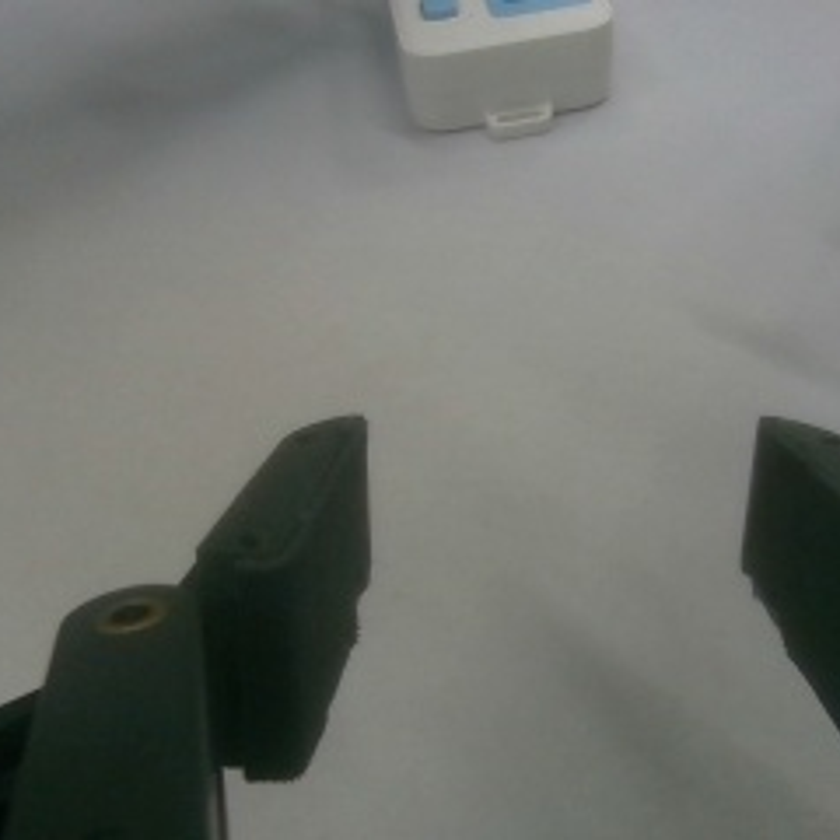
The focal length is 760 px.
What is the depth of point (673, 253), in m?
0.214
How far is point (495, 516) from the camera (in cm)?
16.8
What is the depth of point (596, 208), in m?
0.229
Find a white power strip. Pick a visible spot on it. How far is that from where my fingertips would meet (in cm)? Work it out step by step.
Where the fingertips would meet: pixel (552, 464), depth ≈ 11.2 cm
White power strip: pixel (505, 61), depth ≈ 24.3 cm
Forward = object depth - fingertip depth = 24.3 - 11.2 = 13.1 cm
Right of the fingertips ≈ -0.4 cm
Down from the fingertips ≈ -12.1 cm
Straight-line distance = √(forward² + right² + down²) = √(13.1² + (-0.4)² + (-12.1)²) = 17.8 cm
